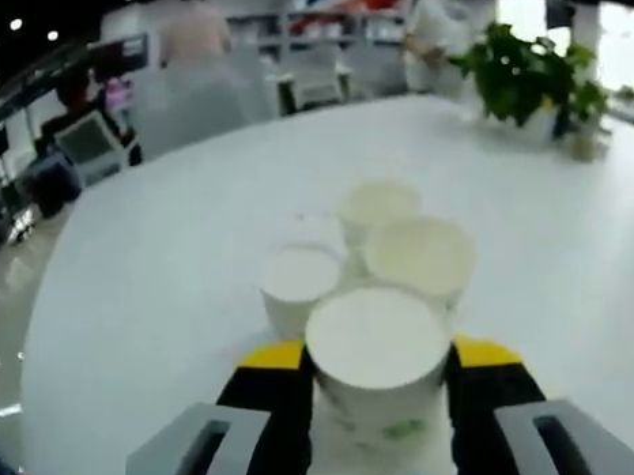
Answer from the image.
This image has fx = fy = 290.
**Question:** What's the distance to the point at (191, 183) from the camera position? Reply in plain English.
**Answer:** The point at (191, 183) sits 546 mm from the camera.

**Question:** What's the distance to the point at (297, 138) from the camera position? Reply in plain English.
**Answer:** The point at (297, 138) sits 689 mm from the camera.

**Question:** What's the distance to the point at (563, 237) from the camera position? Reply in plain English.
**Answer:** The point at (563, 237) sits 270 mm from the camera.

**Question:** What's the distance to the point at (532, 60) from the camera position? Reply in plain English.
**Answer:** The point at (532, 60) sits 370 mm from the camera.

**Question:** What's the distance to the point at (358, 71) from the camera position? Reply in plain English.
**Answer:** The point at (358, 71) sits 2596 mm from the camera.

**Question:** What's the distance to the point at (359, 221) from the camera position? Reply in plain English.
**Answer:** The point at (359, 221) sits 221 mm from the camera.

